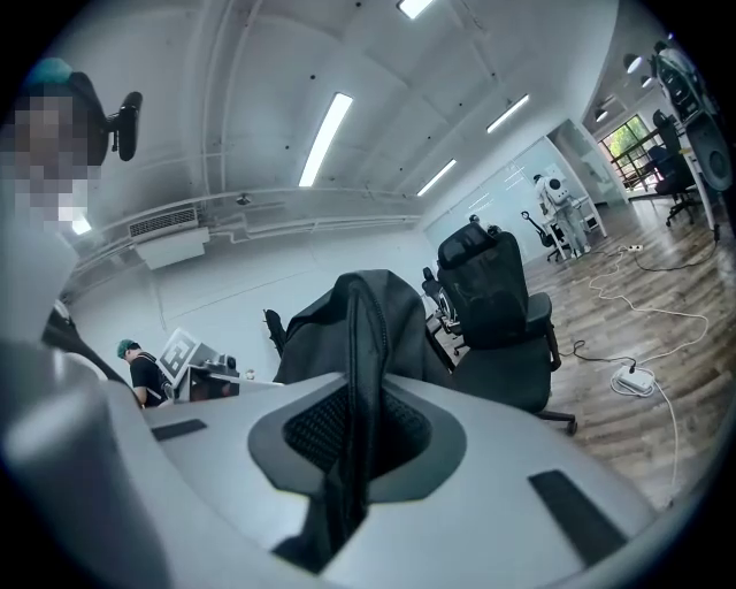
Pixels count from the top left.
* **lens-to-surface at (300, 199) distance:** 3.07 m
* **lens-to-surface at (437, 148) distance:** 3.49 m
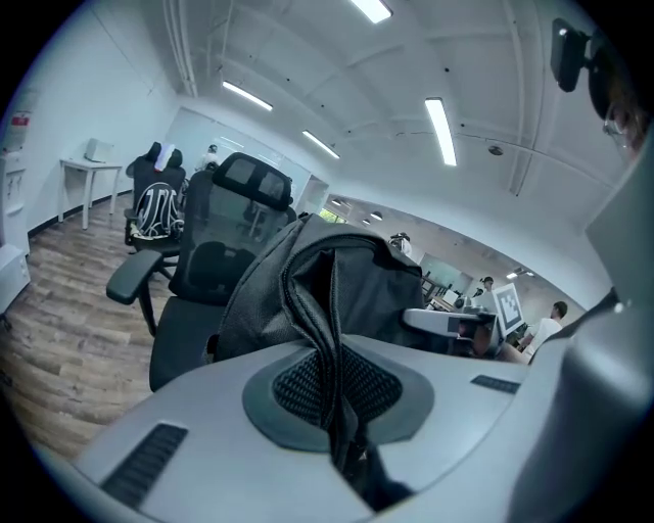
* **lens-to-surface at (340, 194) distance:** 5.00 m
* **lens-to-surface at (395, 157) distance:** 3.47 m
